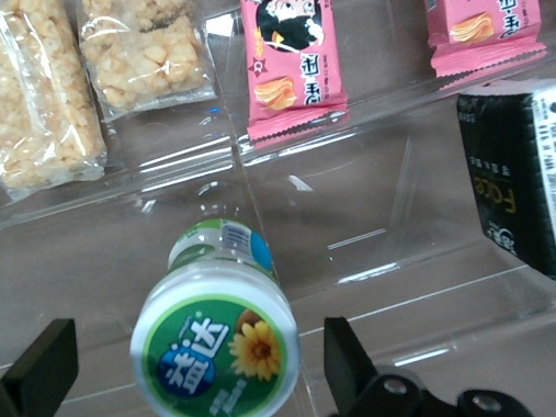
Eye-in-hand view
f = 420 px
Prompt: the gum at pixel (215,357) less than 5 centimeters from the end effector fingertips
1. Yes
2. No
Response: 1

